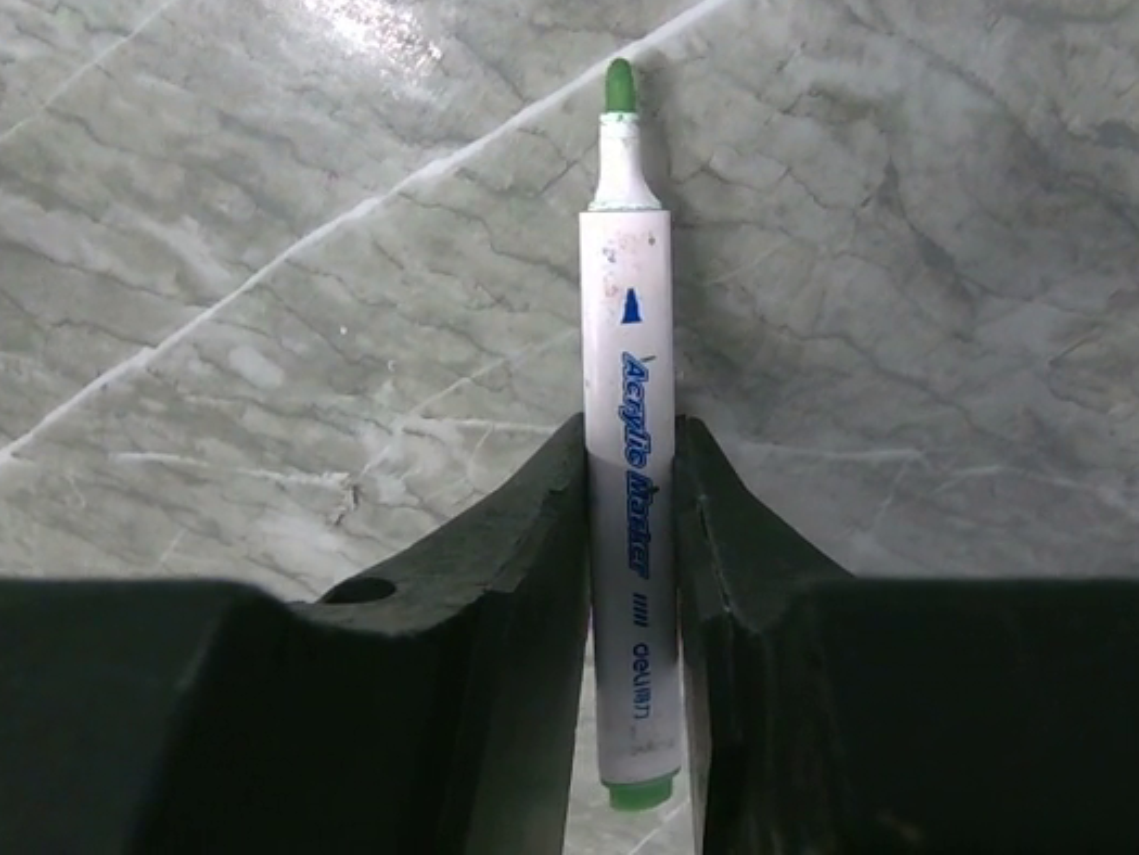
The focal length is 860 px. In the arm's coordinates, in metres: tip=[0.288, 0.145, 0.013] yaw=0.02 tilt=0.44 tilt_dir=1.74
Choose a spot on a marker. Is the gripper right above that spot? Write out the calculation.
Marker: at (628, 248)
Going straight down, the gripper lands at: (634, 435)
Gap right in the image ≈ 0.002 m
Gap up in the image ≈ 0.041 m
Image right, in the arm's axes = (cos(yaw), sin(yaw)) = (cos(0.02), sin(0.02)) = (1.000, 0.020)
Image up, in the arm's axes = (-sin(yaw), cos(yaw)) = (-0.020, 1.000)
Move = gap right · image right + gap up · image up = 0.002 · (1.000, 0.020) + 0.041 · (-0.020, 1.000) = (0.001, 0.041) m
Goal = tip + move = (0.288, 0.145) + (0.001, 0.041) = (0.289, 0.186) m
Length of the move = √(0.001² + 0.041²) = 0.041 m
Lined up (within 0.02 m)? 0.041 ≥ 0.02, so no
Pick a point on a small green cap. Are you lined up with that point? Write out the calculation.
Small green cap: at (621, 100)
Going straight down, the gripper lands at: (634, 435)
Gap right in the image ≈ 0.000 m
Gap up in the image ≈ 0.059 m
Image right, in the arm's axes = (cos(yaw), sin(yaw)) = (cos(0.02), sin(0.02)) = (1.000, 0.020)
Image up, in the arm's axes = (-sin(yaw), cos(yaw)) = (-0.020, 1.000)
Move = gap right · image right + gap up · image up = 0.000 · (1.000, 0.020) + 0.059 · (-0.020, 1.000) = (-0.001, 0.059) m
Goal = tip + move = (0.288, 0.145) + (-0.001, 0.059) = (0.287, 0.204) m
Length of the move = √((-0.001)² + 0.059²) = 0.059 m
Lined up (within 0.02 m)? 0.059 ≥ 0.02, so no
